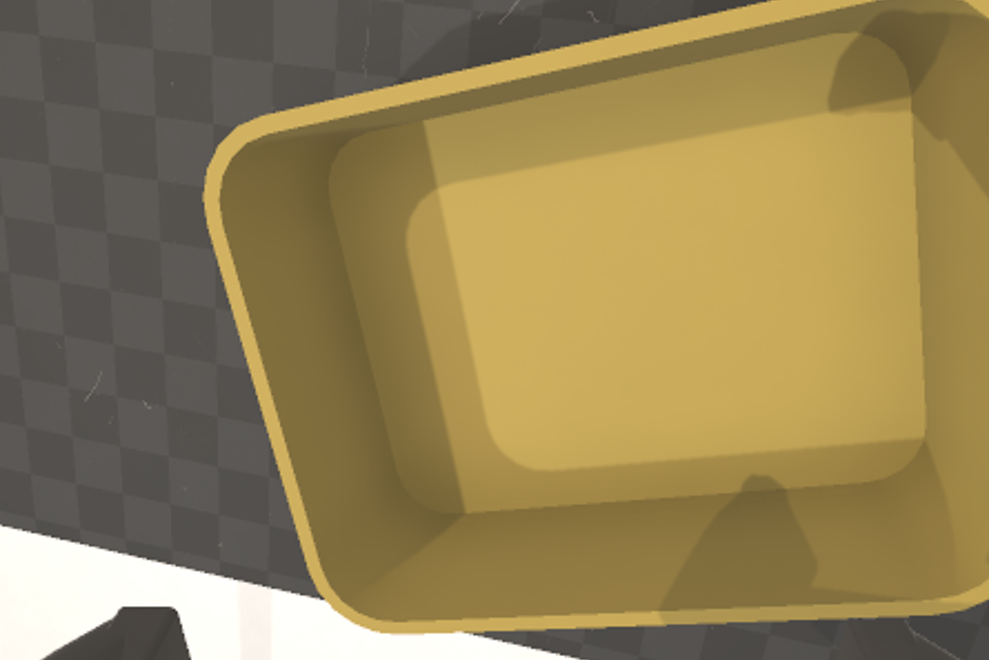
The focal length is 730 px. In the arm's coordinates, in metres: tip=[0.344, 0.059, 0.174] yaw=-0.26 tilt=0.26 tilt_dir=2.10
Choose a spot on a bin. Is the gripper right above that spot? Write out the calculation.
Bin: pixel (658, 321)
Going straight down, the gripper lands at: (610, 319)
Offset right in the image: about 0.019 m
Offset up in the image: about 0.001 m
Image right, in the arm's axes = (cos(yaw), sin(yaw)) = (cos(-0.26), sin(-0.26)) = (0.966, -0.257)
Image up, in the arm's axes = (-sin(yaw), cos(yaw)) = (0.257, 0.966)
Move = offset right * image right + offset up * image up = 0.019 * (0.966, -0.257) + 0.001 * (0.257, 0.966) = (0.019, -0.004) m
Goal = tip + move = (0.344, 0.059) + (0.019, -0.004) = (0.363, 0.055) m
Length of the move = sqrt(0.019^2 + (-0.004)^2) = 0.019 m
Lined up (within 0.02 m)? 0.019 < 0.02, so yes
